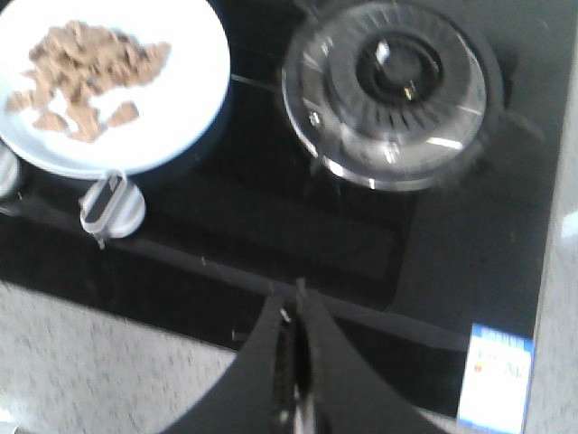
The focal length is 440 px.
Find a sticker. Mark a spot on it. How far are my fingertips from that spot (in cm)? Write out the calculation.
Where the fingertips would meet: at (297, 328), depth: about 11.7 cm
Sticker: at (496, 375), depth: about 31.5 cm
Forward = object depth - fingertip depth = 31.5 - 11.7 = 19.8 cm
Right of the fingertips: about 14.4 cm
Down from the fingertips: about 8.7 cm
Straight-line distance = sqrt(forward^2 + right^2 + down^2) = sqrt(19.8^2 + 14.4^2 + 8.7^2) = 26.0 cm
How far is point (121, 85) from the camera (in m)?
0.36
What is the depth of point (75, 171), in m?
0.32
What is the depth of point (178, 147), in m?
0.34
